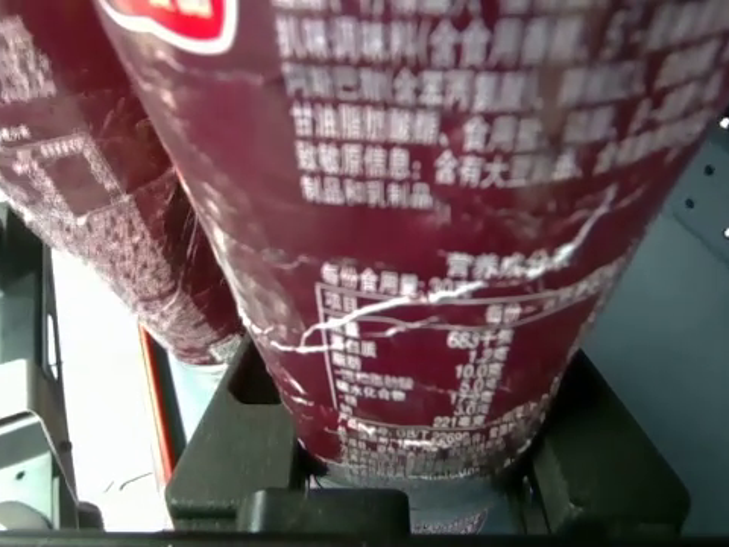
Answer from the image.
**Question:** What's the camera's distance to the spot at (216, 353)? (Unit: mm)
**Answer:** About 196 mm

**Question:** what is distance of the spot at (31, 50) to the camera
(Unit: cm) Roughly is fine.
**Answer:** About 9 cm

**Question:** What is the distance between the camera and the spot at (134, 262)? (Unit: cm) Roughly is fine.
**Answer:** About 14 cm

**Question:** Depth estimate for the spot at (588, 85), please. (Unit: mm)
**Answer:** About 35 mm

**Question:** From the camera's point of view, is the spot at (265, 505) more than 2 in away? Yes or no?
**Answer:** Yes

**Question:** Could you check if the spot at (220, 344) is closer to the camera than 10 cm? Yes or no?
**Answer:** No

